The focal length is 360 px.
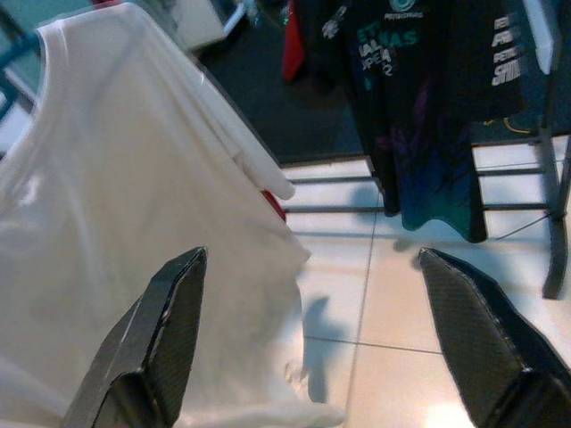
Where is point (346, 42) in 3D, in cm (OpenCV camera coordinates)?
(10.8, -28.8, 63.3)

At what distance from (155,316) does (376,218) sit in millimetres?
1017

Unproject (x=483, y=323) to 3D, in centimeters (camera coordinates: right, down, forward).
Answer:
(4.3, 2.5, 7.9)

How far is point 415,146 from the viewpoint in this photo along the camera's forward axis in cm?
68.6

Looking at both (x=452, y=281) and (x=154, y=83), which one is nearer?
(x=452, y=281)

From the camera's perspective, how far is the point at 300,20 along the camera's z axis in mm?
665

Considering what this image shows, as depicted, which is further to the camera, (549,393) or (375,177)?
(375,177)

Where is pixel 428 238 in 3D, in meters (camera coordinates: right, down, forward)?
(0.376, 0.081, 0.946)

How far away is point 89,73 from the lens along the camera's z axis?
30.7 cm

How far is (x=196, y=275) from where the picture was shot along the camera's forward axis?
9.8 cm

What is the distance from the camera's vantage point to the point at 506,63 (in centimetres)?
48.3

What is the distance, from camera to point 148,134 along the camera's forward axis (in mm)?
328

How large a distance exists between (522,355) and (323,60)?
678 millimetres

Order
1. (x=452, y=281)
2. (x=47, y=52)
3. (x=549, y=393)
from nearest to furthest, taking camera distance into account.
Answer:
1. (x=549, y=393)
2. (x=452, y=281)
3. (x=47, y=52)

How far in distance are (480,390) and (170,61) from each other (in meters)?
0.349

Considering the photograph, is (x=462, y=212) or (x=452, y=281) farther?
(x=462, y=212)

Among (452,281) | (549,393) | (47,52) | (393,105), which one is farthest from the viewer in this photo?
(393,105)

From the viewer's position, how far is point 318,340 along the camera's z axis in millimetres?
881

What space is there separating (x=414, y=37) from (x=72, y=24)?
0.465 metres

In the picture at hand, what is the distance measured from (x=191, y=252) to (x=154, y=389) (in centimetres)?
4.1

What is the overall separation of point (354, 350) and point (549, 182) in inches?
24.46

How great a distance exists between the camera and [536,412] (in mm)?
68

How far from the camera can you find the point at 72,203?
29.9 cm
